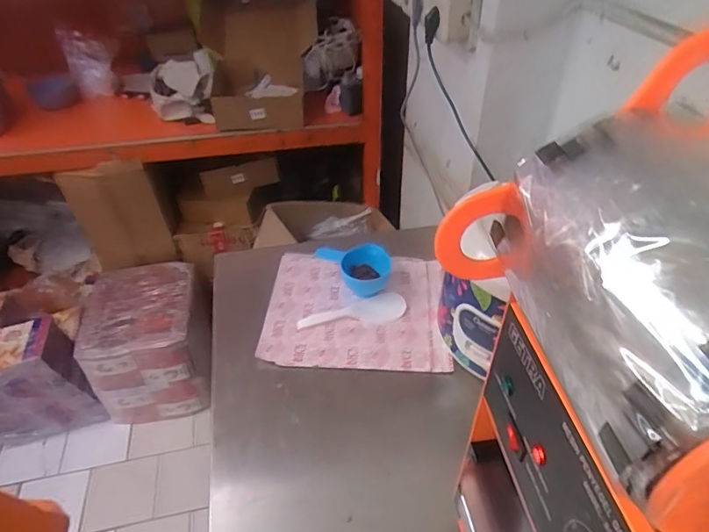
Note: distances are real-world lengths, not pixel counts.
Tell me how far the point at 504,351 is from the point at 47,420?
1.806m

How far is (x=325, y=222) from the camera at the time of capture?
5.547ft

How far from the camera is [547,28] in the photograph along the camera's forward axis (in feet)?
2.932

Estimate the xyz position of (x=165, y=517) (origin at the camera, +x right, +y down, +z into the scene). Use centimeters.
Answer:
(-56.5, 75.1, 147.0)

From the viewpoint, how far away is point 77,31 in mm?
2169

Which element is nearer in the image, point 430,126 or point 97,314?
point 430,126

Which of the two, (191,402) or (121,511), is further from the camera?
(191,402)

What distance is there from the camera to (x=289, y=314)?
2.766 feet

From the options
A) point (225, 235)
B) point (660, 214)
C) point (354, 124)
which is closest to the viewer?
point (660, 214)

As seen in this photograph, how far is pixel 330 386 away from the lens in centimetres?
76.1

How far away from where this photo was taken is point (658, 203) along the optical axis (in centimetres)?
17.2

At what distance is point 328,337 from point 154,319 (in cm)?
102.0

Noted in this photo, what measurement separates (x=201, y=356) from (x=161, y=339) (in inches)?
6.08

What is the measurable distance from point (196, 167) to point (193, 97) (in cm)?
25.3

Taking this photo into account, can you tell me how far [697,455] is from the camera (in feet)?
0.455

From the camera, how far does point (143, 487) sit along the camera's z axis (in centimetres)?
156.2

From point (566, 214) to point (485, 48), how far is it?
2.650ft

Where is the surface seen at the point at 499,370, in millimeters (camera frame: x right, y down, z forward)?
(113, 81, 382)

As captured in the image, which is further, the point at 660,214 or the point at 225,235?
the point at 225,235

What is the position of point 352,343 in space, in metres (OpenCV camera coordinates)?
(-0.004, 0.126, 0.801)

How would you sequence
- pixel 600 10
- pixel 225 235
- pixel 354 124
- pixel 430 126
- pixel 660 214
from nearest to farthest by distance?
pixel 660 214 < pixel 600 10 < pixel 430 126 < pixel 354 124 < pixel 225 235

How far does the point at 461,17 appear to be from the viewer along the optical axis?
0.910m

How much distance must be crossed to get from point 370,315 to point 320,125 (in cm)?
90.8
